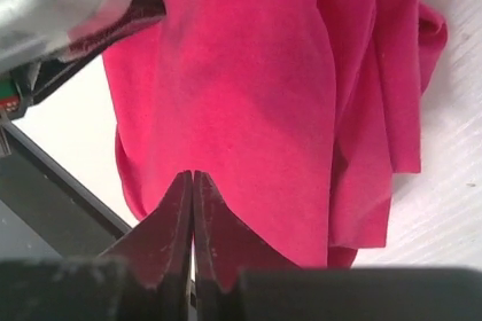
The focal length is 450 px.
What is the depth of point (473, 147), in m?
0.205
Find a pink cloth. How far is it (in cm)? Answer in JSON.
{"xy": [264, 56], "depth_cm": 17.0}
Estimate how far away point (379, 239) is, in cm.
22.8
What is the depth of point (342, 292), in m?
0.031
